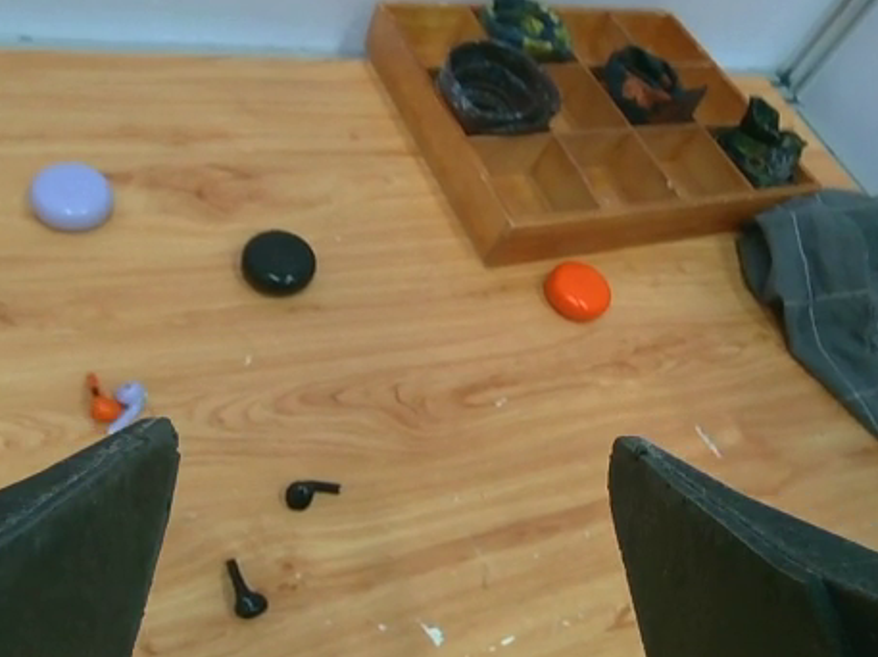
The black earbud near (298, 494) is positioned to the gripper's left.
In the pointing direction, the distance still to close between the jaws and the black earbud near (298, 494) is 12.0 centimeters.
